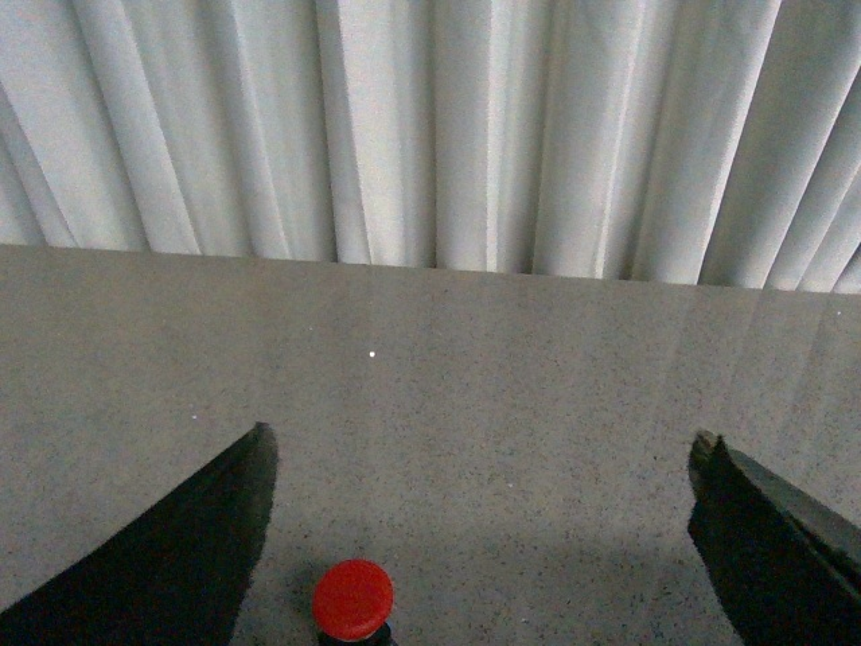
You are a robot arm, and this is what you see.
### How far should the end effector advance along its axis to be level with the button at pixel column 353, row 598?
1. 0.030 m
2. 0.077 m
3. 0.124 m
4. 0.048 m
2.

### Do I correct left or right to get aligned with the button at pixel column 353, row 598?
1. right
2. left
2.

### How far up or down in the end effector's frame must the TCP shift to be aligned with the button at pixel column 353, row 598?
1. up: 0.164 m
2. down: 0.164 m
2.

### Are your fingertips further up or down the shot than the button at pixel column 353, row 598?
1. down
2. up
2.

